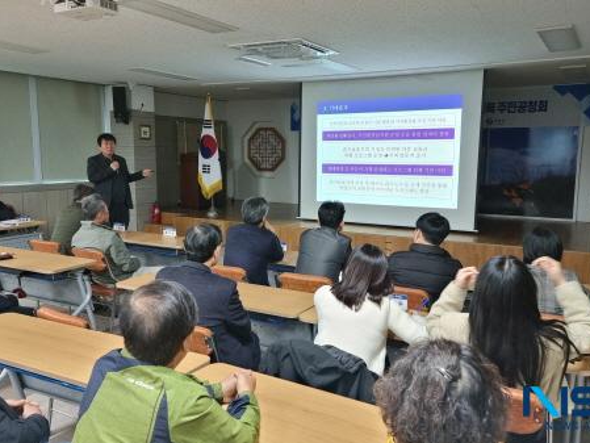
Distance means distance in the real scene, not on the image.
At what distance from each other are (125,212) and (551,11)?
5009mm

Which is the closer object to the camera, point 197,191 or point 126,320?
point 126,320

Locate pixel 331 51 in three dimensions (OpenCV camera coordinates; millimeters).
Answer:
(387, -1788, 5402)

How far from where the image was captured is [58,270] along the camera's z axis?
11.1ft

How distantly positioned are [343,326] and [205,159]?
625cm

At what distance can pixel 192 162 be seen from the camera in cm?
931

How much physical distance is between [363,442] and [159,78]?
22.5ft

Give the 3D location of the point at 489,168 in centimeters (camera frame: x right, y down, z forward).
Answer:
(329, -89, 872)

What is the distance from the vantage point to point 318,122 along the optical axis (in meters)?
7.62

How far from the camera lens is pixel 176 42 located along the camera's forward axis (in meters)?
4.98

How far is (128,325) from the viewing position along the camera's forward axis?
1.28m

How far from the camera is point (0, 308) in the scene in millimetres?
2958

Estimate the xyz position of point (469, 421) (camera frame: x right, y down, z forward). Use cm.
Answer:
(31, 35, 91)

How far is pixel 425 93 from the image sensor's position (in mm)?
6819

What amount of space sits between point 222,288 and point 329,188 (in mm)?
5507

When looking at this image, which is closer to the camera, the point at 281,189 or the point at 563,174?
the point at 563,174

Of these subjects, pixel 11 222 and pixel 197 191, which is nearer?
pixel 11 222

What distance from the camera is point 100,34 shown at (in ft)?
15.2

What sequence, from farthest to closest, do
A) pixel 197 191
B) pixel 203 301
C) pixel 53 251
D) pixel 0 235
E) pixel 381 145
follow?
pixel 197 191, pixel 381 145, pixel 0 235, pixel 53 251, pixel 203 301

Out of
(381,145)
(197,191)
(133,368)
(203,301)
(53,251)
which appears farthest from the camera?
(197,191)

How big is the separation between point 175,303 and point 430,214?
208 centimetres

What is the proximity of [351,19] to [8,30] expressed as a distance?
302 cm

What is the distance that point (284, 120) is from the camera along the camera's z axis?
1026cm
